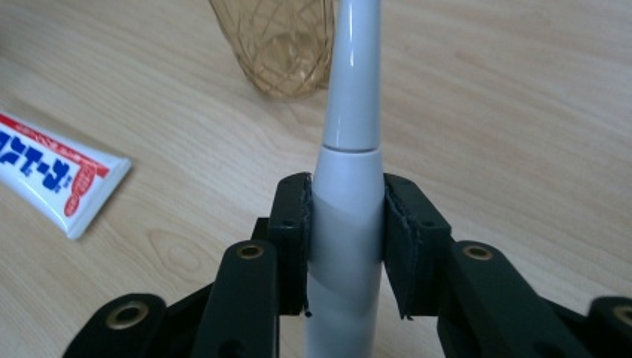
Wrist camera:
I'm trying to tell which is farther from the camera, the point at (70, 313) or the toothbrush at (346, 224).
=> The point at (70, 313)
